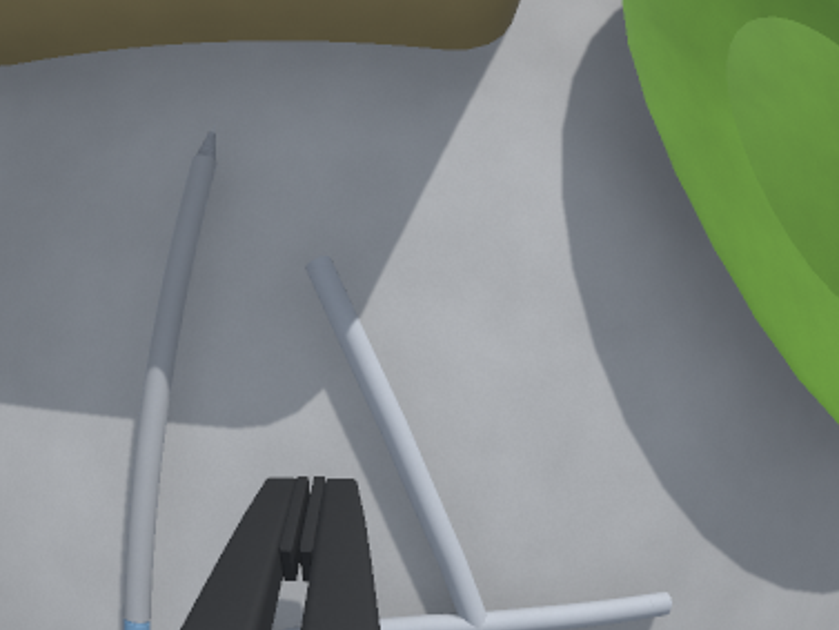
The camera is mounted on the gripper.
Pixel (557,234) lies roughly 4 in from the fingertips.
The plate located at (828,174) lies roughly 8 in from the fingertips.
